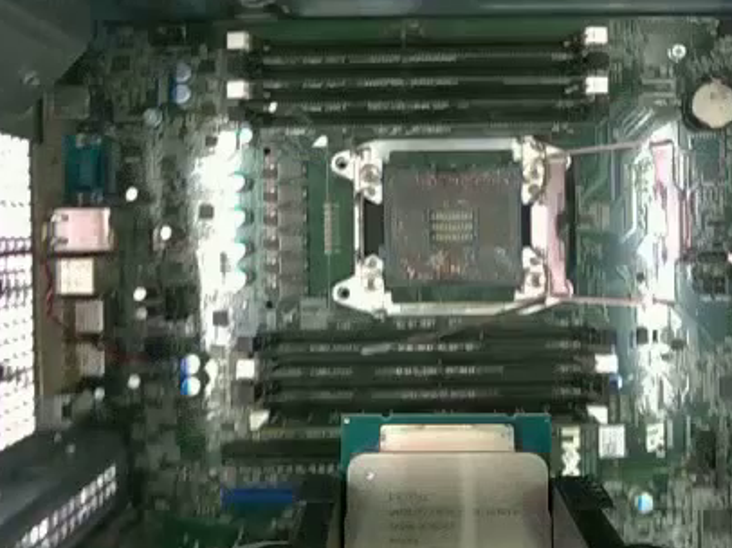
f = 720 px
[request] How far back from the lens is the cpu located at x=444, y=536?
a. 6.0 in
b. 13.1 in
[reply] a.
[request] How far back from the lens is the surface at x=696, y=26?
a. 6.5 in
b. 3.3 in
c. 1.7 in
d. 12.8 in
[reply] d.
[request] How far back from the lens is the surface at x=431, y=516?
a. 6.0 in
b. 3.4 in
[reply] a.
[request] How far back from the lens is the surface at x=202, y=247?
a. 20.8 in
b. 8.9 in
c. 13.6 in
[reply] c.
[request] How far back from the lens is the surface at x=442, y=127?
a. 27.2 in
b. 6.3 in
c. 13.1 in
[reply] c.
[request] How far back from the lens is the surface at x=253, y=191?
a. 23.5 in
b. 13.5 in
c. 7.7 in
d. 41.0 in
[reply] b.
